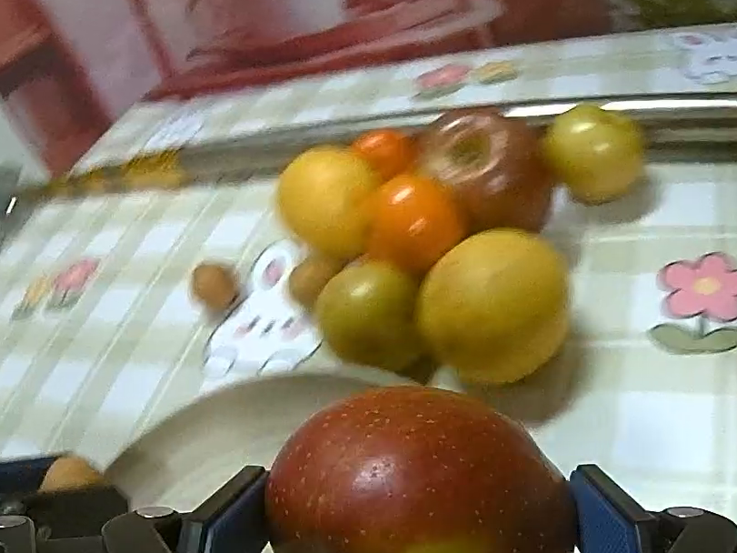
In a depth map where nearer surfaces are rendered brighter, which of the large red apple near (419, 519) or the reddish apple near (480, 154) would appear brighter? the large red apple
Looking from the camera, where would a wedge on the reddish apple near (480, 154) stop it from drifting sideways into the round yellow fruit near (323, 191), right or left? left
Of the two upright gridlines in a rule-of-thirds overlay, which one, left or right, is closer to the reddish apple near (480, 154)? right
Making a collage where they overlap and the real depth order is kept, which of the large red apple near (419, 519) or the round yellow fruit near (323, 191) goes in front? the large red apple
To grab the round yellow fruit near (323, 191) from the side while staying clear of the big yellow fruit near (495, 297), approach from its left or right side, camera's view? left
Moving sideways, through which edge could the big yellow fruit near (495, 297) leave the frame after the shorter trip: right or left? right
